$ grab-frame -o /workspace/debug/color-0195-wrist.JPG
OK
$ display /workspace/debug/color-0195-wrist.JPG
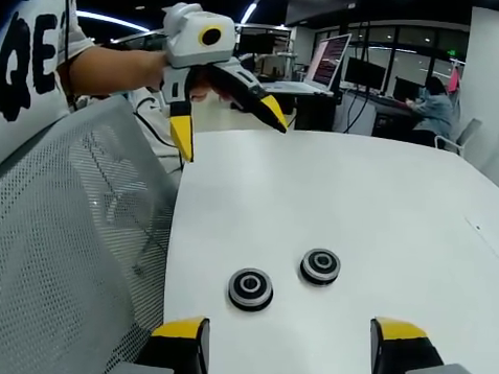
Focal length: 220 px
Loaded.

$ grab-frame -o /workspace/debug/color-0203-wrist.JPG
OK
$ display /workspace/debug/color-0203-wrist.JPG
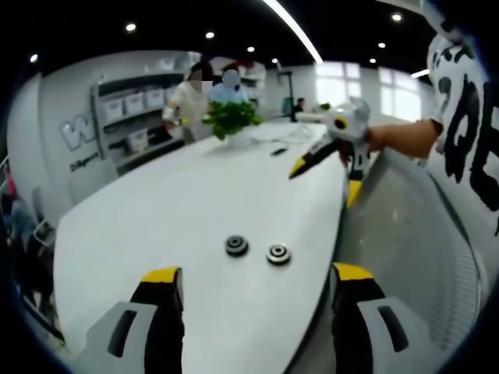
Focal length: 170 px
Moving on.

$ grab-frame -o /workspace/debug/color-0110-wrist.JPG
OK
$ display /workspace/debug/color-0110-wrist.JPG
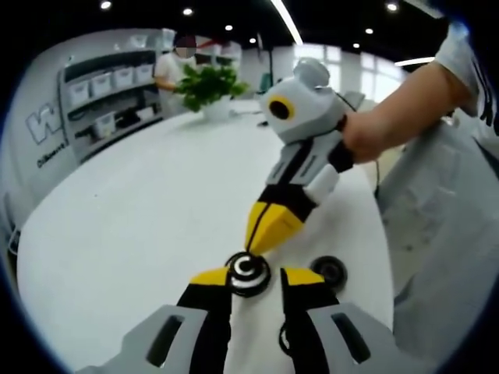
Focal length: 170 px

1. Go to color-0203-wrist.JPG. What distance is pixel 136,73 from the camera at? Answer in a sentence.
I'd estimate 1300 millimeters.
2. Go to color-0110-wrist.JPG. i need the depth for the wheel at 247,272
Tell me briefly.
Approximately 136 millimeters.
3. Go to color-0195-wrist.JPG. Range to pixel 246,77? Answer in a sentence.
Pixel 246,77 sits about 244 millimeters away.
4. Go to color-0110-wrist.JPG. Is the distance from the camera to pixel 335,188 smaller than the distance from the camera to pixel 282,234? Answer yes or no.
No
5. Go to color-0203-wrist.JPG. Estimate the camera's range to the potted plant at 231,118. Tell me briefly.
Maybe 836 millimeters.
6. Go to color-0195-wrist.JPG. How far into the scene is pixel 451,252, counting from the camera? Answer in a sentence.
The camera is 232 millimeters from pixel 451,252.
